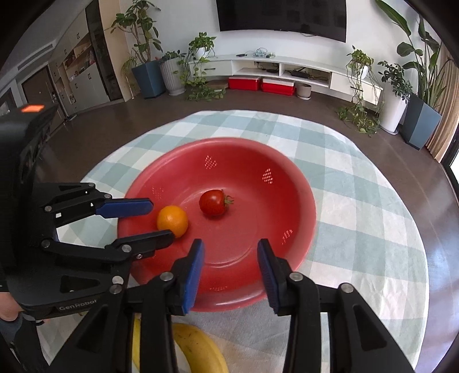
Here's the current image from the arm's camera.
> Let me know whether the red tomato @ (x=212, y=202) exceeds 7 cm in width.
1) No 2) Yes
1) No
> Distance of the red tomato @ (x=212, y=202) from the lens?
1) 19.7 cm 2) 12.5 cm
1) 19.7 cm
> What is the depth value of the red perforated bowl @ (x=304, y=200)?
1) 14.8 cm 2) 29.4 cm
1) 14.8 cm
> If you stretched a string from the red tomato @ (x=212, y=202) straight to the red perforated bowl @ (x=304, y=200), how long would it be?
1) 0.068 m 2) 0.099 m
2) 0.099 m
